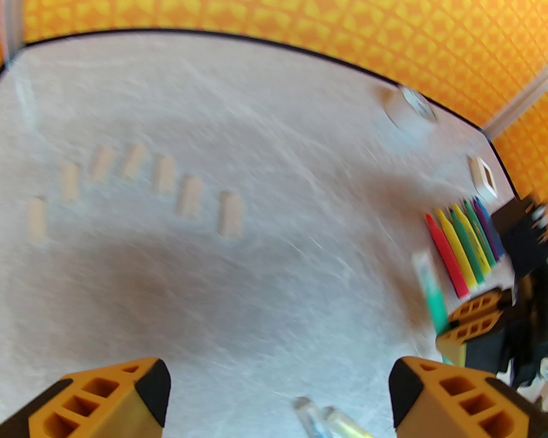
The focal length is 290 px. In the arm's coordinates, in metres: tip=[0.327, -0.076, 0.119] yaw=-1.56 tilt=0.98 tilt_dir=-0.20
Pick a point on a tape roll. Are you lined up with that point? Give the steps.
Tape roll: pixel (408, 108)
Spot straight below the gripper: (210, 362)
Offset right in the image ≈ 0.255 m
Offset up in the image ≈ 0.327 m
Image right, in the arm's axes = (cos(yaw), sin(yaw)) = (cos(-1.56), sin(-1.56)) = (0.011, -1.000)
Image up, in the arm's axes = (-sin(yaw), cos(yaw)) = (1.000, 0.011)
Move = offset right × image right + offset up × image up = 0.255 × (0.011, -1.000) + 0.327 × (1.000, 0.011) = (0.330, -0.251) m
Target = tip + move = (0.327, -0.076) + (0.330, -0.251) = (0.657, -0.327) m
Length of the move = √(0.330² + (-0.251)²) = 0.415 m
Lined up (within 0.02 m)? 0.415 ≥ 0.02, so no
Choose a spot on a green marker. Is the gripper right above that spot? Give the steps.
Green marker: pixel (459, 229)
Spot straight below the gripper: (210, 362)
Offset right in the image ≈ 0.321 m
Offset up in the image ≈ 0.148 m
Image right, in the arm's axes = (cos(yaw), sin(yaw)) = (cos(-1.56), sin(-1.56)) = (0.011, -1.000)
Image up, in the arm's axes = (-sin(yaw), cos(yaw)) = (1.000, 0.011)
Move = offset right × image right + offset up × image up = 0.321 × (0.011, -1.000) + 0.148 × (1.000, 0.011) = (0.152, -0.319) m
Target = tip + move = (0.327, -0.076) + (0.152, -0.319) = (0.479, -0.395) m
Length of the move = √(0.152² + (-0.319)²) = 0.353 m
Lined up (within 0.02 m)? 0.353 ≥ 0.02, so no
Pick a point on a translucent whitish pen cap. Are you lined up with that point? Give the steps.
Translucent whitish pen cap: pixel (339, 423)
Spot straight below the gripper: (210, 362)
Offset right in the image ≈ 0.101 m
Offset up in the image ≈ -0.056 m
Image right, in the arm's axes = (cos(yaw), sin(yaw)) = (cos(-1.56), sin(-1.56)) = (0.011, -1.000)
Image up, in the arm's axes = (-sin(yaw), cos(yaw)) = (1.000, 0.011)
Move = offset right × image right + offset up × image up = 0.101 × (0.011, -1.000) + (-0.056) × (1.000, 0.011) = (-0.055, -0.102) m
Target = tip + move = (0.327, -0.076) + (-0.055, -0.102) = (0.272, -0.178) m
Length of the move = √((-0.055)² + (-0.102)²) = 0.116 m
Lined up (within 0.02 m)? 0.116 ≥ 0.02, so no
